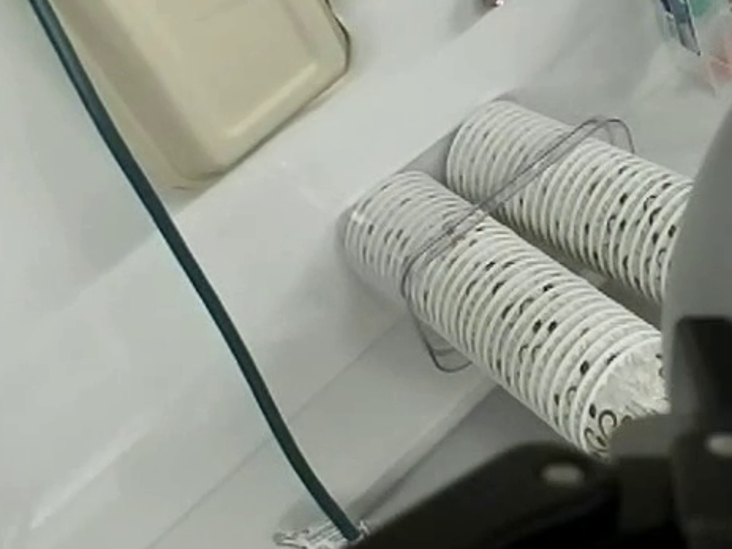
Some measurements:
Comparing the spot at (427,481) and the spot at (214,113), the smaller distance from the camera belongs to the spot at (214,113).
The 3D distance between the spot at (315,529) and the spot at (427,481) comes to 99 mm.
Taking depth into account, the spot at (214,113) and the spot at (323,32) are 84 mm apart.
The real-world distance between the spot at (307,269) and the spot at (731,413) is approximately 748 mm.
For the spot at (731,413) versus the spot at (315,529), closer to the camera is the spot at (731,413).
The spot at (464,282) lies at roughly 771 mm from the camera.
